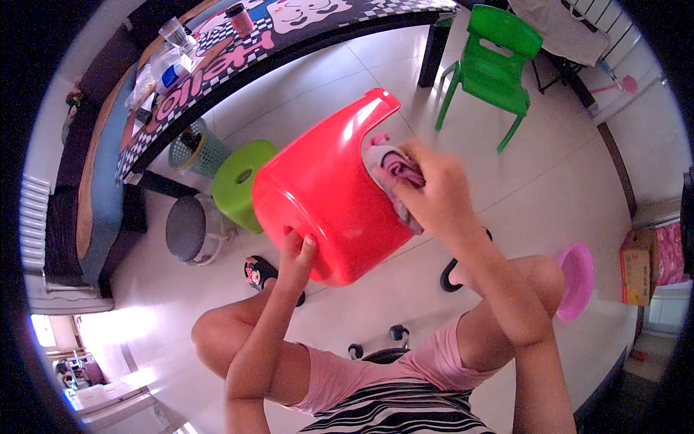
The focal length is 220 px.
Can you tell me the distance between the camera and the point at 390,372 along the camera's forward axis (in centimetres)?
41.2

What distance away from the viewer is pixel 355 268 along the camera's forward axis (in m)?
0.313

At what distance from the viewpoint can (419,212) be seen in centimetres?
22.4

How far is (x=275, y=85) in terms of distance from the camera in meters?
0.821

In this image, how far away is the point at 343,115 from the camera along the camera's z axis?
0.975 ft

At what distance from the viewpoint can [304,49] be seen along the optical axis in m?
0.416

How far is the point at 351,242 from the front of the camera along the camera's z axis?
29.9 centimetres

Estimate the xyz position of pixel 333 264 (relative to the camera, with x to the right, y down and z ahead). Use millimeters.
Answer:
(-34, 58, 302)

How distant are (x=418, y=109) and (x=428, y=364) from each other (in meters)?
0.863

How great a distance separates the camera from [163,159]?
59.9 cm

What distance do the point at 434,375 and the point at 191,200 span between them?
913mm

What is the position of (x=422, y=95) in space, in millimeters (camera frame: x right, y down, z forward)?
(264, -522, 777)

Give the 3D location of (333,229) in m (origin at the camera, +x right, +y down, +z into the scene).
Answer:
(-0.032, 0.009, 0.291)

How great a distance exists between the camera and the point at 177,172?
618 mm
